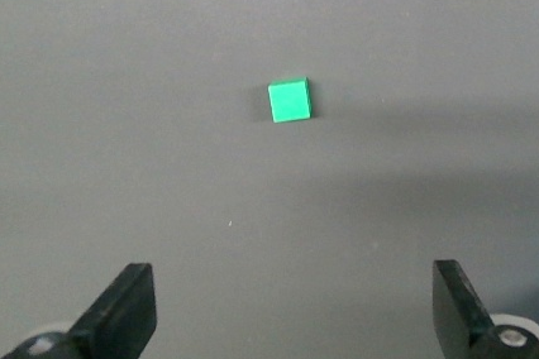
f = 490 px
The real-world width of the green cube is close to 3.7 centimeters.
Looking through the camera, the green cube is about 47.1 centimeters away.
